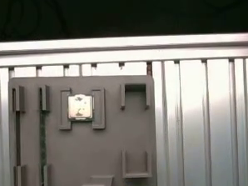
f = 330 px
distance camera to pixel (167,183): 465 millimeters
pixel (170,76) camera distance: 485 millimeters
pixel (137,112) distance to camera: 473 millimeters
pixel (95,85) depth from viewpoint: 475 millimeters
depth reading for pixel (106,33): 1364 millimeters
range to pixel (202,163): 468 millimeters
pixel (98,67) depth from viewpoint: 487 millimeters
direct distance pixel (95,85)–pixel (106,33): 917 millimeters
